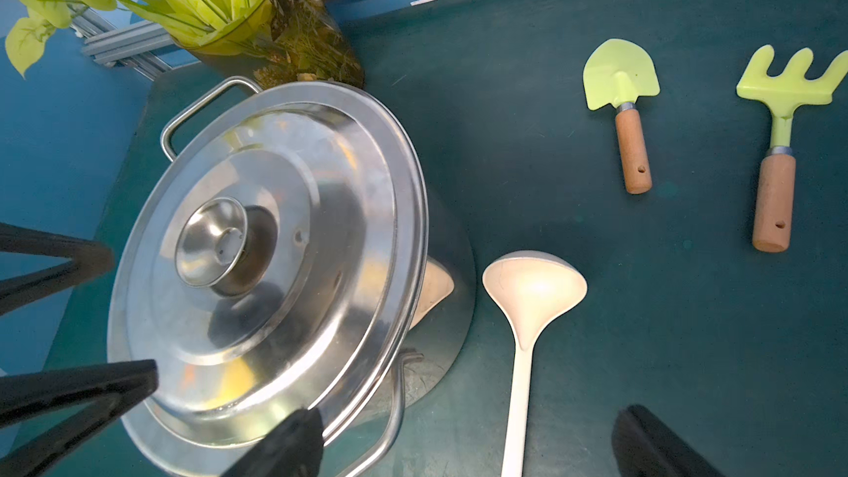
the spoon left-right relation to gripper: Right
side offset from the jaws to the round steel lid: 11.3 cm left
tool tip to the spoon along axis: 19.6 cm
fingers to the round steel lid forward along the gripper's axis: 10.2 cm
